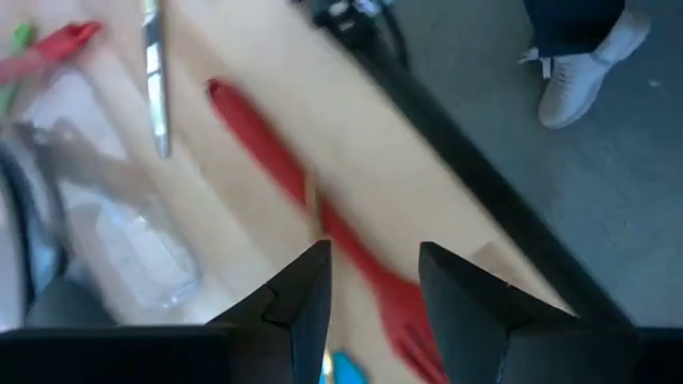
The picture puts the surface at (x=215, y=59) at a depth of two hundred forty-two millimetres.
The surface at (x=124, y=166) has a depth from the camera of two hundred eighty-six millimetres.
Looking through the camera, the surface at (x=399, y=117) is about two hundred three millimetres away.
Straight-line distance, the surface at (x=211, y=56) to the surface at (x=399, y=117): one hundred forty-two millimetres.
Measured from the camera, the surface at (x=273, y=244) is two hundred forty-five millimetres away.
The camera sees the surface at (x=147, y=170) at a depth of two hundred seventy-seven millimetres.
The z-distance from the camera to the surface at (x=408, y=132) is two hundred two millimetres.
